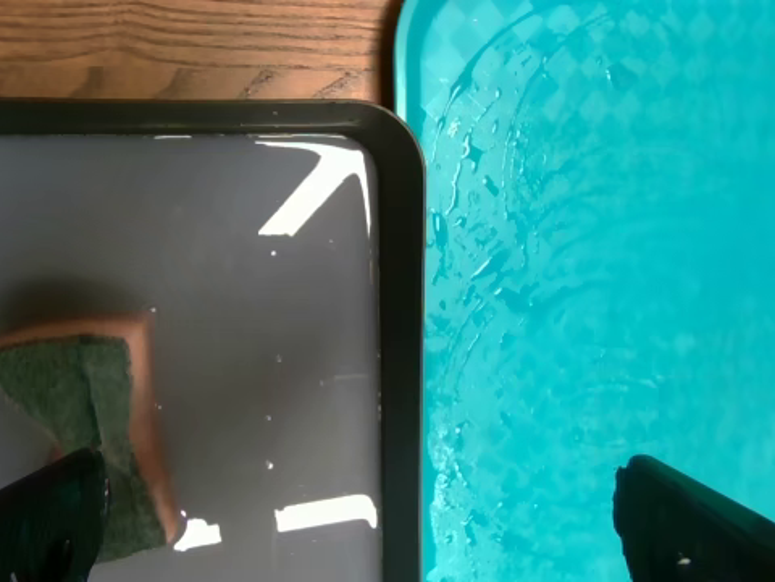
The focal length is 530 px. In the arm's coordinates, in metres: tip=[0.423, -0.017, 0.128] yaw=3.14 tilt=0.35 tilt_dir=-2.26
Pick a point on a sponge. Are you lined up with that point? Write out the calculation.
Sponge: pixel (87, 411)
Spot straight below the gripper: (290, 317)
Gap right in the image ≈ -0.074 m
Gap up in the image ≈ -0.025 m
Image right, in the arm's axes = (cos(yaw), sin(yaw)) = (cos(3.14), sin(3.14)) = (-1.000, 0.002)
Image up, in the arm's axes = (-sin(yaw), cos(yaw)) = (-0.002, -1.000)
Move = gap right × image right + gap up × image up = -0.074 × (-1.000, 0.002) + (-0.025) × (-0.002, -1.000) = (0.074, 0.025) m
Goal = tip + move = (0.423, -0.017) + (0.074, 0.025) = (0.497, 0.008) m
Distance to move = √(0.074² + 0.025²) = 0.078 m
Lined up (within 0.02 m)? 0.078 ≥ 0.02, so no
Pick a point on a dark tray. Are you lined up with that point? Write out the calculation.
Dark tray: pixel (249, 291)
Spot straight below the gripper: (290, 317)
Gap right in the image ≈ -0.017 m
Gap up in the image ≈ 0.012 m
Image right, in the arm's axes = (cos(yaw), sin(yaw)) = (cos(3.14), sin(3.14)) = (-1.000, 0.002)
Image up, in the arm's axes = (-sin(yaw), cos(yaw)) = (-0.002, -1.000)
Move = gap right × image right + gap up × image up = -0.017 × (-1.000, 0.002) + 0.012 × (-0.002, -1.000) = (0.017, -0.012) m
Goal = tip + move = (0.423, -0.017) + (0.017, -0.012) = (0.440, -0.029) m
Distance to move = √(0.017² + (-0.012)²) = 0.021 m
Lined up (within 0.02 m)? 0.021 ≥ 0.02, so no
